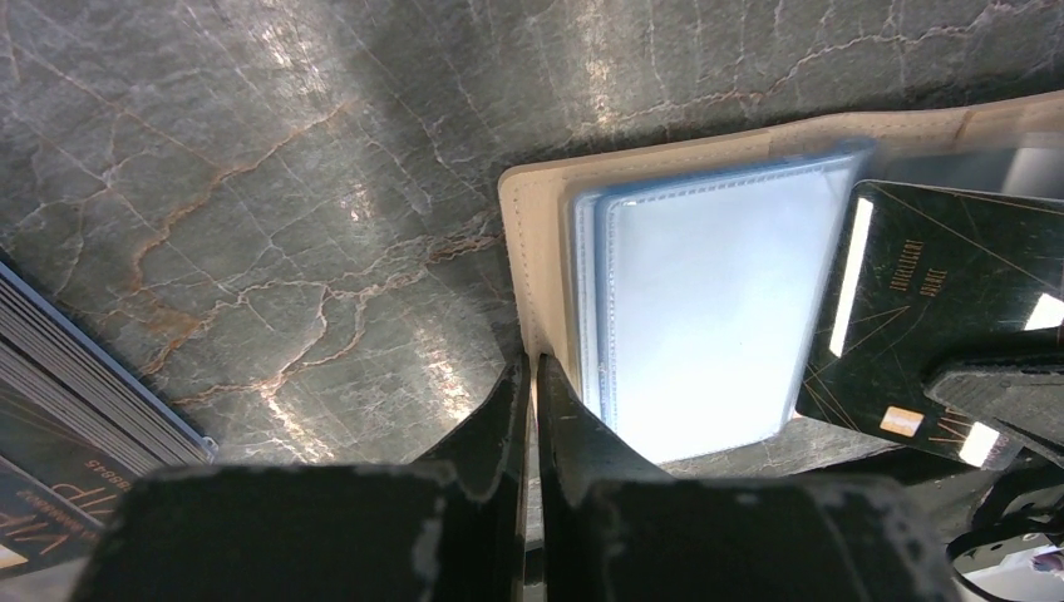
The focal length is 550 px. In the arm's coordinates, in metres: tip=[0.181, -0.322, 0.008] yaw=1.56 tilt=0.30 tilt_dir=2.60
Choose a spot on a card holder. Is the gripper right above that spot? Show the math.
Card holder: pixel (527, 240)
Going straight down, the gripper lands at: (531, 362)
Gap right in the picture ≈ -0.001 m
Gap up in the picture ≈ 0.041 m
Picture right, in the arm's axes = (cos(yaw), sin(yaw)) = (cos(1.56), sin(1.56)) = (0.011, 1.000)
Picture up, in the arm's axes = (-sin(yaw), cos(yaw)) = (-1.000, 0.011)
Move = gap right × picture right + gap up × picture up = -0.001 × (0.011, 1.000) + 0.041 × (-1.000, 0.011) = (-0.041, -0.001) m
Goal = tip + move = (0.181, -0.322) + (-0.041, -0.001) = (0.140, -0.323) m
Distance to move = √((-0.041)² + (-0.001)²) = 0.041 m
Lined up (within 0.02 m)? 0.041 ≥ 0.02, so no
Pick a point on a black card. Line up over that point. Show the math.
Black card: pixel (934, 315)
Going straight down, the gripper lands at: (531, 362)
Gap right in the picture ≈ 0.095 m
Gap up in the picture ≈ 0.024 m
Picture right, in the arm's axes = (cos(yaw), sin(yaw)) = (cos(1.56), sin(1.56)) = (0.011, 1.000)
Picture up, in the arm's axes = (-sin(yaw), cos(yaw)) = (-1.000, 0.011)
Move = gap right × picture right + gap up × picture up = 0.095 × (0.011, 1.000) + 0.024 × (-1.000, 0.011) = (-0.023, 0.095) m
Goal = tip + move = (0.181, -0.322) + (-0.023, 0.095) = (0.158, -0.227) m
Distance to move = √((-0.023)² + 0.095²) = 0.098 m
Lined up to begin with (within 0.02 m)? 0.098 ≥ 0.02, so no
